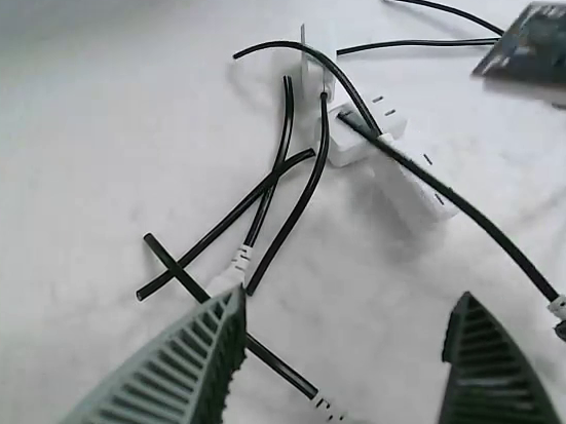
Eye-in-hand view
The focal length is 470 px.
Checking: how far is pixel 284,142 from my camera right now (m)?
Along the camera's viewing axis, pixel 284,142 is 0.262 m out.
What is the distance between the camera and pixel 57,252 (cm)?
Pixel 57,252 has a depth from the camera of 24.1 cm.
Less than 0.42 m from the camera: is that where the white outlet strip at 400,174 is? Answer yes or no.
yes
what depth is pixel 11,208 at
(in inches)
In camera coordinates, pixel 11,208 has a depth of 9.6 in.
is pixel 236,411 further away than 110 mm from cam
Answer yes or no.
yes
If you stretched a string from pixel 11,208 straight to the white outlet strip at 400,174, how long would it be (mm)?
Going straight from pixel 11,208 to the white outlet strip at 400,174 covers 207 mm.
